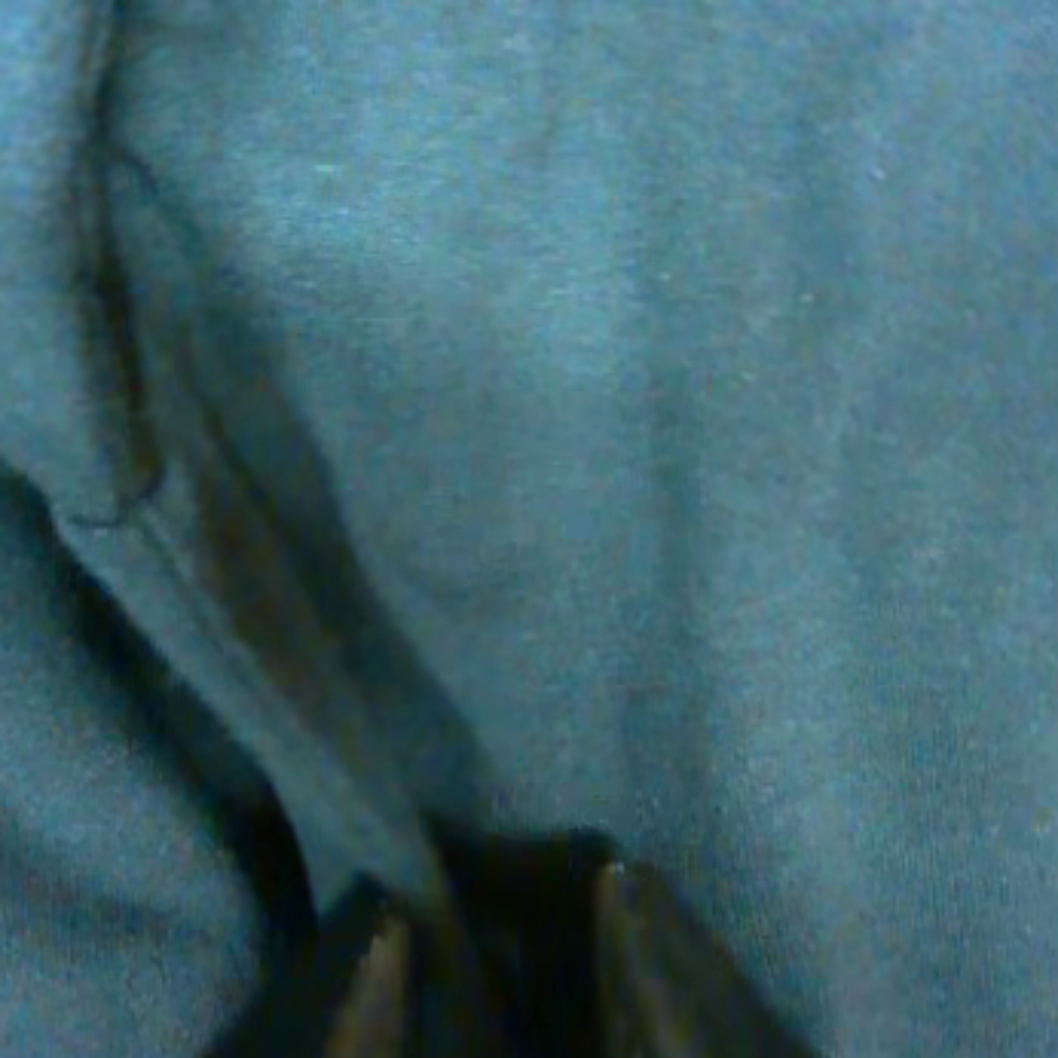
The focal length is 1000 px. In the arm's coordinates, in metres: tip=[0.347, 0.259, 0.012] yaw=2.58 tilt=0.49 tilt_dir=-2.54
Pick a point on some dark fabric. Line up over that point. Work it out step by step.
Dark fabric: pixel (634, 288)
Going straight down, the gripper lands at: (486, 876)
Gap right in the image ~ 0.017 m
Gap up in the image ~ 0.064 m
Image right, in the arm's axes = (cos(yaw), sin(yaw)) = (cos(2.58), sin(2.58)) = (-0.846, 0.533)
Image up, in the arm's axes = (-sin(yaw), cos(yaw)) = (-0.533, -0.846)
Move = gap right * image right + gap up * image up = 0.017 * (-0.846, 0.533) + 0.064 * (-0.533, -0.846) = (-0.048, -0.045) m
Goal = tip + move = (0.347, 0.259) + (-0.048, -0.045) = (0.299, 0.214) m
Length of the move = sqrt((-0.048)**2 + (-0.045)**2) = 0.066 m
Lined up already (within 0.02 m)? 0.066 >= 0.02, so no
